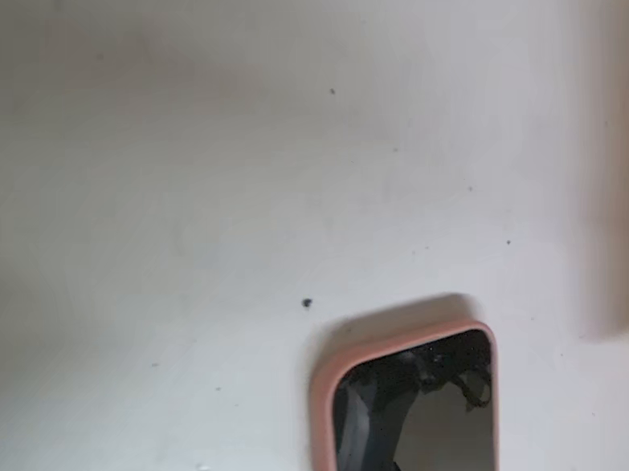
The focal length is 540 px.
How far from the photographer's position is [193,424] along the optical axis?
154mm

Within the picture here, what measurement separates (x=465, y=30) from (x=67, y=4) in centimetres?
12.2

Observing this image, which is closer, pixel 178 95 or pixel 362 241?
pixel 178 95

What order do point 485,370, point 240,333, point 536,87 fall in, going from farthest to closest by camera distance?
1. point 536,87
2. point 485,370
3. point 240,333

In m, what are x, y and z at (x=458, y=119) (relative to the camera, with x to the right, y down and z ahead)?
(0.053, -0.040, 0.192)

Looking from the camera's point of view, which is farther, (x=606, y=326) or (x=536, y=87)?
(x=606, y=326)

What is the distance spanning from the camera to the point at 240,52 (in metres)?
0.155

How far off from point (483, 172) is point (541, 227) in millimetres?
42

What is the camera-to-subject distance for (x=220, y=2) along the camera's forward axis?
152mm

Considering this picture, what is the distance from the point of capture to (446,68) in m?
0.188

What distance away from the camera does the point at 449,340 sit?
182 millimetres

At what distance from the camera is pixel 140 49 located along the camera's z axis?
14.4 cm

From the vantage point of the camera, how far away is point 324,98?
16.6cm

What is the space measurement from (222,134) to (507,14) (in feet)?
0.398

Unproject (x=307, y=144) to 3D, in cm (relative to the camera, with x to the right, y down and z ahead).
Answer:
(0.0, -2.5, 16.4)

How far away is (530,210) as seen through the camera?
21.3cm

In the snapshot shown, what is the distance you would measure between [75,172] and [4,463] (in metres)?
0.061

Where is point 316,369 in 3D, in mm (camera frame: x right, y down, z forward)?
(2, 39, 170)

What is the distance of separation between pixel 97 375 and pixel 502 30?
0.171 m

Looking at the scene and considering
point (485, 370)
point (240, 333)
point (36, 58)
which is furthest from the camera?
point (485, 370)

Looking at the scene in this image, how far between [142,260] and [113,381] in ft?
0.092

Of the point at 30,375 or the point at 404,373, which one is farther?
the point at 404,373

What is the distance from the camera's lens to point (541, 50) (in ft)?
0.692
